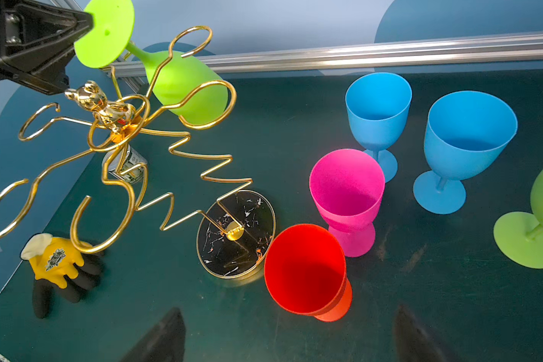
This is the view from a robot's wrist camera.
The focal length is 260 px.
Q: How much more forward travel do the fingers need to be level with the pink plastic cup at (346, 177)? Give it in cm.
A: 23.7cm
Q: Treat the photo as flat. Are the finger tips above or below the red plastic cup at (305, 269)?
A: Below
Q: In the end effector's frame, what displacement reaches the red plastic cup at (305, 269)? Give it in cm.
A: Right by 3.1cm, down by 16.2cm and forward by 17.6cm
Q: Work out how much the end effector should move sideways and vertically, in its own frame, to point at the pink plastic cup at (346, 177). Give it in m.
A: Right by 0.086m and down by 0.071m
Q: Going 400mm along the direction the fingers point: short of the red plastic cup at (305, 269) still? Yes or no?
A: No
